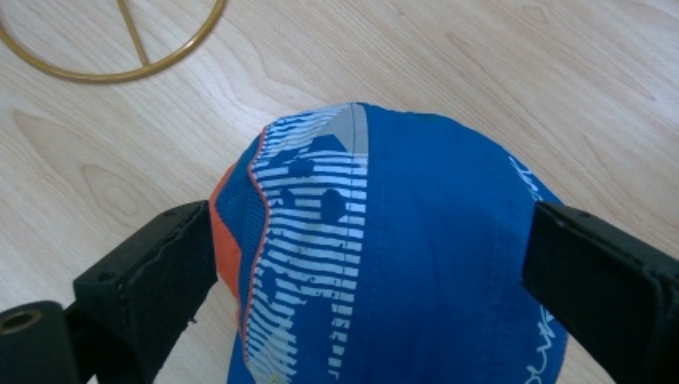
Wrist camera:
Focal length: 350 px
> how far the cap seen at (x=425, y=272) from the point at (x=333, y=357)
about 0.041 m
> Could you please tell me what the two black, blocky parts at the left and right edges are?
The gripper's jaws.
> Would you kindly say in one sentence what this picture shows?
The picture shows a blue, cap-like fabric item between the black jaws of a gripper, above a light wood-grain surface.
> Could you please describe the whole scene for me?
A blue fabric item that looks like a cap, with white stripes and orange trim, sits between two black gripper jaws. It is over a pale wood-grain surface. Part of a gold-coloured curved rod or ring, with a straight bar joined to it, shows at the top left.
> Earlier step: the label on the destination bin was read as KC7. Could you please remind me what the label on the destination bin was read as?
The destination bin's label was read as KC7.
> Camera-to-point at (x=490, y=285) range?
about 0.106 m
